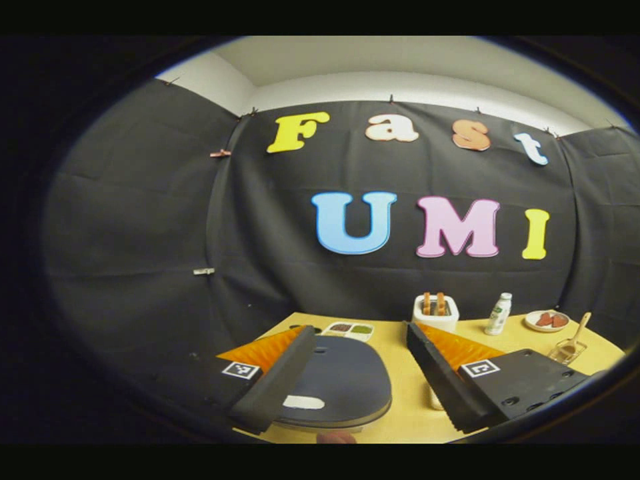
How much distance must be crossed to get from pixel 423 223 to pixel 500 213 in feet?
1.17

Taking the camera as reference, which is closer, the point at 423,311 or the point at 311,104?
the point at 423,311

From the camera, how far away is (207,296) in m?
0.99

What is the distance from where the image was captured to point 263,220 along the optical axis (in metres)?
0.91

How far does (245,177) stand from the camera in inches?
37.17

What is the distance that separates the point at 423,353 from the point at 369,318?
31.83 inches

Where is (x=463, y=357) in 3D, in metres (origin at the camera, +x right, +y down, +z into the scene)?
(0.065, 0.065, 0.069)

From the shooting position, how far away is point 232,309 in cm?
99.0

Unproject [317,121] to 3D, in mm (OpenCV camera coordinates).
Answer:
(-41, -631, 864)

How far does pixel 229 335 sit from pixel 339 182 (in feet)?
3.51

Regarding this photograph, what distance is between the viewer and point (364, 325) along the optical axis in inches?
27.87

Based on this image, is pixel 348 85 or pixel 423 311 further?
pixel 348 85

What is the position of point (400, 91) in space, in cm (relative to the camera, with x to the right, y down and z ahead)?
(35.8, -87.1, 77.7)

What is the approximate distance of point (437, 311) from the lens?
50.3 cm

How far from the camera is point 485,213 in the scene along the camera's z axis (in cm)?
65.9

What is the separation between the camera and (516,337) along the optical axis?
39.5 centimetres

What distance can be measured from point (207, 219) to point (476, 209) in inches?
49.12

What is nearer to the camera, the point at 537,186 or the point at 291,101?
the point at 537,186

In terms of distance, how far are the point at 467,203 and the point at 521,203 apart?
273mm

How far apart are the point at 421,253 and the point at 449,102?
35.31 inches

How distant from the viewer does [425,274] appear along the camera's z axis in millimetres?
761

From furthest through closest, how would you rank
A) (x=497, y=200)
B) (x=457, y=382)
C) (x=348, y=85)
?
(x=348, y=85)
(x=497, y=200)
(x=457, y=382)

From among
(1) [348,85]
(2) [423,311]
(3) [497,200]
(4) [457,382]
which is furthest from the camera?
(1) [348,85]
